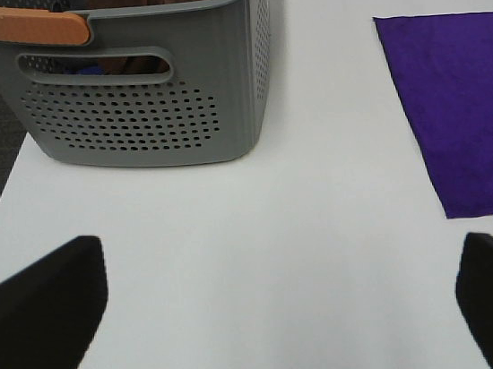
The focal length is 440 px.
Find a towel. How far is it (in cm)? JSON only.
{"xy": [487, 102], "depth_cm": 50.2}
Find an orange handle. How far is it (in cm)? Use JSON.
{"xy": [41, 27], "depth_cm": 31.0}
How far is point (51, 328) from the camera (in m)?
0.094
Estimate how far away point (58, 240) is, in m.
0.406
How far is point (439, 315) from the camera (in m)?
0.347
